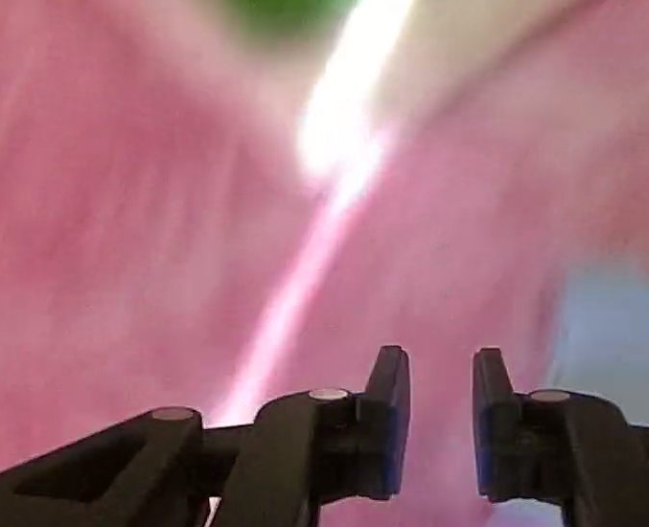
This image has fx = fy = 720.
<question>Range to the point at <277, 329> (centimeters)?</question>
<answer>20.7 cm.</answer>
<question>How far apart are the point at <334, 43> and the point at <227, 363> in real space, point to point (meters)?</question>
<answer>0.110 m.</answer>
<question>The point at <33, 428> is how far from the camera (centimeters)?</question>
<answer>20.0 cm.</answer>
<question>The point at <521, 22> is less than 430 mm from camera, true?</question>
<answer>Yep.</answer>
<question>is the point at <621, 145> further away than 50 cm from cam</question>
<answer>Nope.</answer>
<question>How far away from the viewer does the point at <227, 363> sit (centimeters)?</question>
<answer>20.3 cm.</answer>
